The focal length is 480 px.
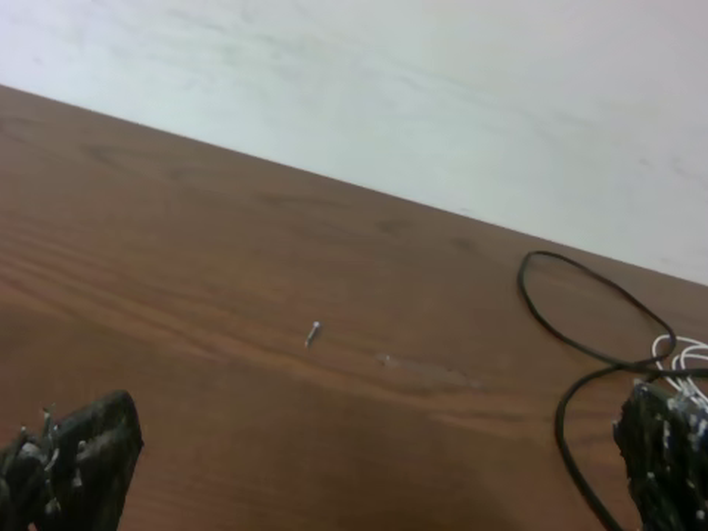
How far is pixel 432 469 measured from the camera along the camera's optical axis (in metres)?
0.285

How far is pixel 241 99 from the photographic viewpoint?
0.585 metres

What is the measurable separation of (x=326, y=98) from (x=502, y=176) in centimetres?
23.3

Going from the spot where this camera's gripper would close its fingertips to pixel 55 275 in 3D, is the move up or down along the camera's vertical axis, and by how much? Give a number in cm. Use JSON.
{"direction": "up", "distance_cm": 2.7}

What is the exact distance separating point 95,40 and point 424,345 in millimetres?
530

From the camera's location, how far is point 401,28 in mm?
517

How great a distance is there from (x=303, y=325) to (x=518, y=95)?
36.8cm

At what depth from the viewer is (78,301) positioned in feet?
1.101

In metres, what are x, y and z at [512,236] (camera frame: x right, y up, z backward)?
(0.200, 0.036, -0.595)

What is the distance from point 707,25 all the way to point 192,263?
1.826ft

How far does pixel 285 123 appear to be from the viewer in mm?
592

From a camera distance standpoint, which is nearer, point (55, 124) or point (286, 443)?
point (286, 443)

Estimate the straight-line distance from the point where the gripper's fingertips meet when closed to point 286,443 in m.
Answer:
0.200

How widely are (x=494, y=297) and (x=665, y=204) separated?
286mm

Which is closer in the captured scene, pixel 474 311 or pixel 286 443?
pixel 286 443

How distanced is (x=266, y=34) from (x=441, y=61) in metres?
0.200

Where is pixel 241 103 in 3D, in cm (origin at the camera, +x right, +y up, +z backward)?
(-13.7, 19.7, -58.7)

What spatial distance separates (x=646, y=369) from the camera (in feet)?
1.373

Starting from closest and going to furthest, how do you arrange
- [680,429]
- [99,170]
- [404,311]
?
[680,429], [404,311], [99,170]

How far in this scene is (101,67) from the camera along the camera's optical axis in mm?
590

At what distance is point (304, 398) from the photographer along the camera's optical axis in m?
0.308

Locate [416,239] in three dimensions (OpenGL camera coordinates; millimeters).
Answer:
(70, 28, -526)

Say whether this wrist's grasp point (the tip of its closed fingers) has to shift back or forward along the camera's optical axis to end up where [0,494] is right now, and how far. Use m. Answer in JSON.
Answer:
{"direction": "back", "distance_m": 0.032}

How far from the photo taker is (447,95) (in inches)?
21.45

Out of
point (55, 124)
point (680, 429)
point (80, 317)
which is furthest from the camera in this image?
point (55, 124)

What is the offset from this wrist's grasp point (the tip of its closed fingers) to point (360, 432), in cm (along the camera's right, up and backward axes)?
(0.1, -6.9, -20.1)

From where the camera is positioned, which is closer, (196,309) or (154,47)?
(196,309)
